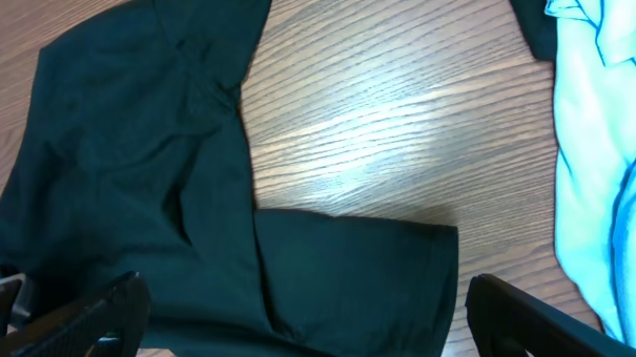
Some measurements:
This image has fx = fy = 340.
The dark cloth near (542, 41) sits 31.6 centimetres from the gripper's fingertips.
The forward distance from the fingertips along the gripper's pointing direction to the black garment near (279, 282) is 20.1 centimetres.
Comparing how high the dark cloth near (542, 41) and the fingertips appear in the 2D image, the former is higher.
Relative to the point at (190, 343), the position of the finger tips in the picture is higher.
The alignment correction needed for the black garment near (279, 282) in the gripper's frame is 3.1 centimetres left and 18.7 centimetres down.
